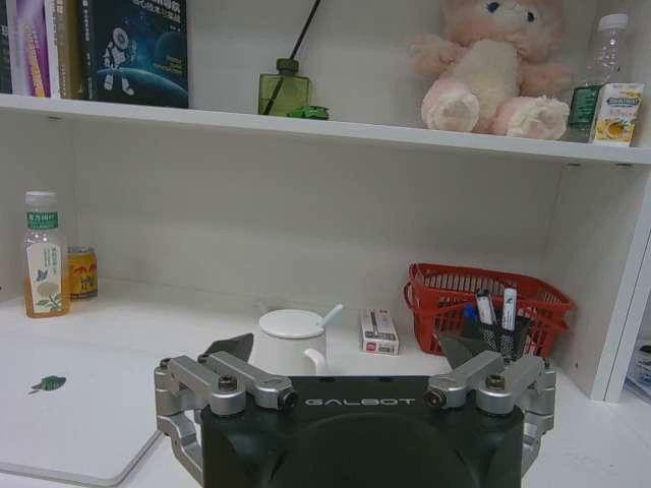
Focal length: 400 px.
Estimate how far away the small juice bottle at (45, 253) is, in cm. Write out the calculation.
Actual size ~ 20.4 cm
Endpoints: (45, 192), (47, 316)
Size in pixels = sqrt((47 - 45)**2 + (316 - 192)**2) = 124 px
Distance = focal length * actual size / size in pixels = 400 * 20.4 / 124 = 65.8 cm
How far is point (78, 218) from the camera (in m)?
0.855
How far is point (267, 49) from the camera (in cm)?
74.0
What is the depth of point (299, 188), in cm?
78.7
